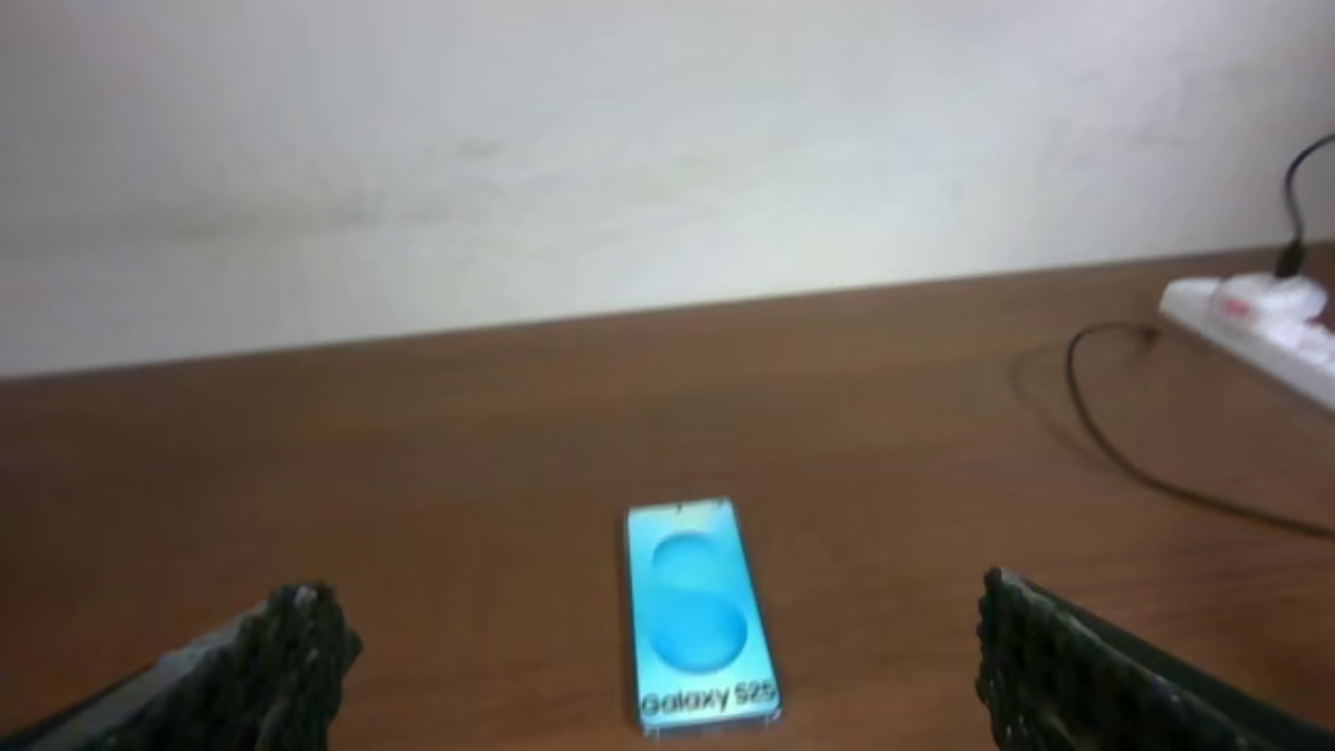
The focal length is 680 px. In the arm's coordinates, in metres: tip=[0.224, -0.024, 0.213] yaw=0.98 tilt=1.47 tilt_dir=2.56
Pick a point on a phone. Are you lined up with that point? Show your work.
Phone: pixel (706, 685)
Spot straight below the gripper: below the image
Gap right in the image ≈ 0.012 m
Gap up in the image ≈ 0.133 m
Image right, in the arm's axes = (cos(yaw), sin(yaw)) = (cos(0.98), sin(0.98)) = (0.557, 0.830)
Image up, in the arm's axes = (-sin(yaw), cos(yaw)) = (-0.830, 0.557)
Move = gap right × image right + gap up × image up = 0.012 × (0.557, 0.830) + 0.133 × (-0.830, 0.557) = (-0.104, 0.084) m
Target = tip + move = (0.224, -0.024) + (-0.104, 0.084) = (0.120, 0.060) m
Distance to move = √((-0.104)² + 0.084²) = 0.134 m
Lined up (within 0.02 m)? 0.134 ≥ 0.02, so no
